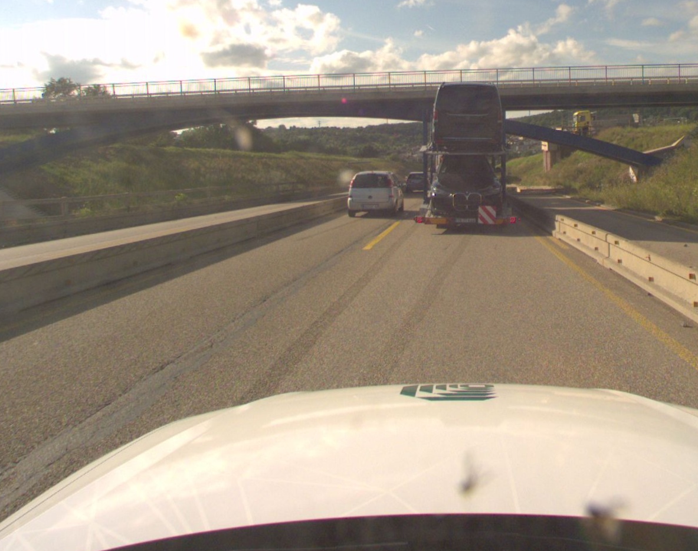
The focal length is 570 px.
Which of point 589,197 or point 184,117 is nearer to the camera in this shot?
point 589,197

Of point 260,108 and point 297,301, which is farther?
point 260,108

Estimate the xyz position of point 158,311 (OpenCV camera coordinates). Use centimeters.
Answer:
(-206, 34, 701)

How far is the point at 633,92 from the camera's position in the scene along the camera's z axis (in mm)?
35579

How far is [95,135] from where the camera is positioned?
45829 mm

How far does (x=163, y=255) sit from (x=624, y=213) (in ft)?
48.9

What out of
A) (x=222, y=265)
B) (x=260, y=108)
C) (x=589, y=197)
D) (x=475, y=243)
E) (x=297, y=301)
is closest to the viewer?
(x=297, y=301)

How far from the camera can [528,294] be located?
682 centimetres

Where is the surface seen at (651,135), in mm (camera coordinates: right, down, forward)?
(30006, -13300, 51649)

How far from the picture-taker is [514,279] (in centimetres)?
780

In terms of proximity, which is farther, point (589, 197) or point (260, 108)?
point (260, 108)

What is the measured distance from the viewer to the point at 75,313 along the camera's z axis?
6961 millimetres

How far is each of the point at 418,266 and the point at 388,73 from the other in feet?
104

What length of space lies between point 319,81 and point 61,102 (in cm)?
2113

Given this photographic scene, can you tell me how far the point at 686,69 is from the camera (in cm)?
3378

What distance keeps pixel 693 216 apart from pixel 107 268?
13428 millimetres

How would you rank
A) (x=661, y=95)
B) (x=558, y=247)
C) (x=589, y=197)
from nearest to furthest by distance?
(x=558, y=247)
(x=589, y=197)
(x=661, y=95)

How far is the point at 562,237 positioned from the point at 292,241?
5.98m

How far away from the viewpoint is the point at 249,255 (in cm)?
1117

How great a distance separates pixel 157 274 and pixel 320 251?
3.04 metres

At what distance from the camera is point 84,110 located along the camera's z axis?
4262 cm

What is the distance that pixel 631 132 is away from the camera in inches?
2158

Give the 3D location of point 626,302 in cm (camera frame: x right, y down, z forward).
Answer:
(314, 33, 622)
